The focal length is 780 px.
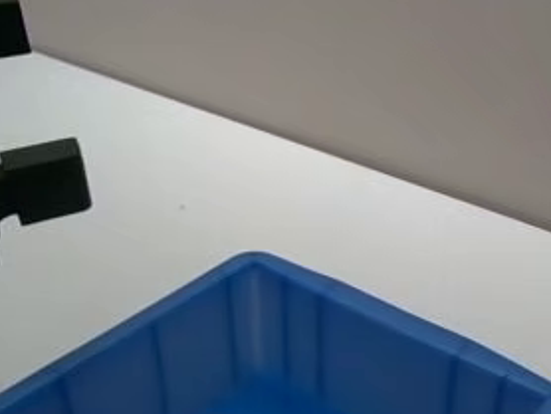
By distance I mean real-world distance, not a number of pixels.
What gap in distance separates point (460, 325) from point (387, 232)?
0.11 meters

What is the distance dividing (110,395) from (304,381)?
10.1cm

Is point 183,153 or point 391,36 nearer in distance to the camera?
point 391,36

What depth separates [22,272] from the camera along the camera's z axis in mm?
521

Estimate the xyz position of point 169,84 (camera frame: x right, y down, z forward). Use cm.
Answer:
(-9.6, -11.4, 76.1)

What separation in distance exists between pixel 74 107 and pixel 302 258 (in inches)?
12.15

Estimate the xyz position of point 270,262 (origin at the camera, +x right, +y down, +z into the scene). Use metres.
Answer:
(-0.001, 0.028, 0.388)

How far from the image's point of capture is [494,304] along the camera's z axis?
472 millimetres

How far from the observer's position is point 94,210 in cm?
58.4

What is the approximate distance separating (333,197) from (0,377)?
263 millimetres

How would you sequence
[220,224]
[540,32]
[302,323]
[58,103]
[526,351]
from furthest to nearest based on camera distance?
[58,103]
[220,224]
[540,32]
[526,351]
[302,323]

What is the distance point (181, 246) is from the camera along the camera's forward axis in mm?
541

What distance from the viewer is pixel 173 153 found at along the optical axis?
0.65 metres

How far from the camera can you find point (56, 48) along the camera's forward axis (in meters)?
0.86

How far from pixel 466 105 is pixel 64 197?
404 millimetres

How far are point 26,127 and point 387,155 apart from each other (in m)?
0.31

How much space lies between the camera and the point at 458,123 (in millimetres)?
568

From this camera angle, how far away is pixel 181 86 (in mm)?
752

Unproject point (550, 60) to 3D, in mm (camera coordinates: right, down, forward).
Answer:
(182, -98, 504)

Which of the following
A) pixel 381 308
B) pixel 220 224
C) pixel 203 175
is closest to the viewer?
pixel 381 308

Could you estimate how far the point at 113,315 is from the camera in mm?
481

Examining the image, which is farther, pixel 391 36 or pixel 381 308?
pixel 391 36

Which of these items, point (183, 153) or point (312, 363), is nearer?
point (312, 363)
